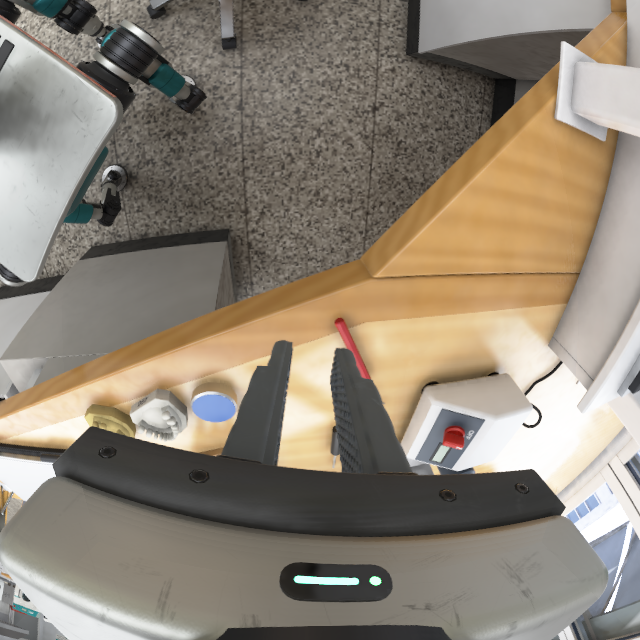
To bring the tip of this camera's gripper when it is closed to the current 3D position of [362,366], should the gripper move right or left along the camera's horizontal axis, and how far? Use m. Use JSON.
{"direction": "right", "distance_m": 0.052}

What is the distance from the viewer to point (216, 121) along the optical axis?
897 mm

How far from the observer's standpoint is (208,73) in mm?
794

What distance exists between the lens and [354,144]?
3.363 feet

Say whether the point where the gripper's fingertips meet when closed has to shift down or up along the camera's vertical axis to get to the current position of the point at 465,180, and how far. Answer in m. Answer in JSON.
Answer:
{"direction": "up", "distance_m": 0.157}

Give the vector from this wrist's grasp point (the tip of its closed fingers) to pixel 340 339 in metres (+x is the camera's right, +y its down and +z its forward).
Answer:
(0.027, -0.006, 0.136)

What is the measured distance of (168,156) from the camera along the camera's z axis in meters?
0.928

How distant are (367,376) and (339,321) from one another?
8.9cm

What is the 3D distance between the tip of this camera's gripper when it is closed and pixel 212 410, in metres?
0.197

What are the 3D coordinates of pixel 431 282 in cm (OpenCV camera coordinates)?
(11.4, -3.8, 32.1)

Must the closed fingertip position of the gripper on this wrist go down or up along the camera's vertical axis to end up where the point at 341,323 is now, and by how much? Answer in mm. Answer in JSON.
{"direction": "up", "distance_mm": 23}

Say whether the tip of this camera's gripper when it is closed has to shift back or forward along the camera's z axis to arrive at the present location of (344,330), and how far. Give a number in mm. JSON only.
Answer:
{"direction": "forward", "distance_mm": 117}

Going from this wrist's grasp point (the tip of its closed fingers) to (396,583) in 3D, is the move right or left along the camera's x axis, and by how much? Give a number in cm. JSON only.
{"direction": "right", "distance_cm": 1.8}

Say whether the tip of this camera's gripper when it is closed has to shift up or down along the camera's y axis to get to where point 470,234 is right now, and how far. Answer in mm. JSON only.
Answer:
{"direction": "up", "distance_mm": 112}

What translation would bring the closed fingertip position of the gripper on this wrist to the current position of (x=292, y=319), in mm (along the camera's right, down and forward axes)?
(-21, -27, 110)

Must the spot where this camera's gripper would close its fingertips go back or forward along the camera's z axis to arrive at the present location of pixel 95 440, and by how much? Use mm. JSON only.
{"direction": "back", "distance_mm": 142}

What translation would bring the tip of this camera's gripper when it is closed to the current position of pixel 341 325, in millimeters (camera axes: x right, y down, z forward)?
(26, -21, 113)

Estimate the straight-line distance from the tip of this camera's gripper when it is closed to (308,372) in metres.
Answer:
0.159
